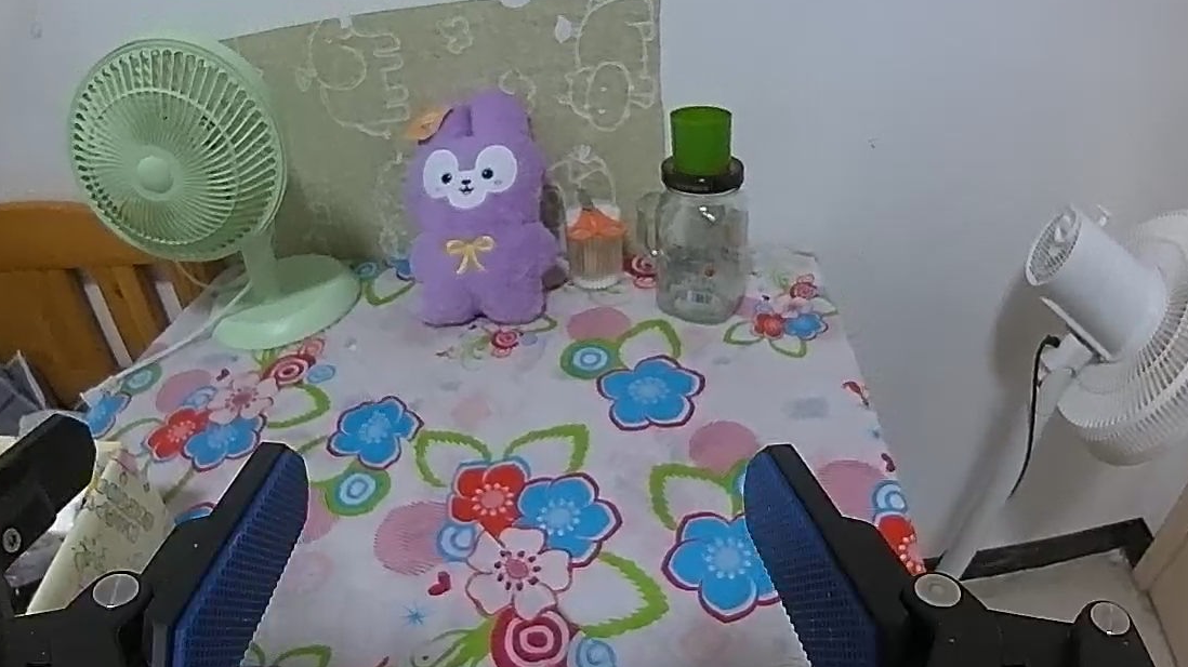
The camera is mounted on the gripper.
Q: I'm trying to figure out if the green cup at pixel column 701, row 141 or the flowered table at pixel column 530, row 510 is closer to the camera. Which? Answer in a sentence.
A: For the green cup at pixel column 701, row 141 versus the flowered table at pixel column 530, row 510, closer to the camera is the flowered table.
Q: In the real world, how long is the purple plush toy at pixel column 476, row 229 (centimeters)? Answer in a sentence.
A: The real-world length of the purple plush toy at pixel column 476, row 229 comes to approximately 22.4cm.
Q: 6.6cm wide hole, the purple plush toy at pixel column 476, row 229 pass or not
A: nope
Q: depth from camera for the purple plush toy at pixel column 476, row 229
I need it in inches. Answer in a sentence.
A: The range from the camera to the purple plush toy at pixel column 476, row 229 is 23.6in.
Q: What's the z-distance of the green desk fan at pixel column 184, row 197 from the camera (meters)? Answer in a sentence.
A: The green desk fan at pixel column 184, row 197 has a depth from the camera of 0.505m.
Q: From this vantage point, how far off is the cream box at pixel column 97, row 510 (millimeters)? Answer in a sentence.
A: The cream box at pixel column 97, row 510 lies at roughly 321mm from the camera.
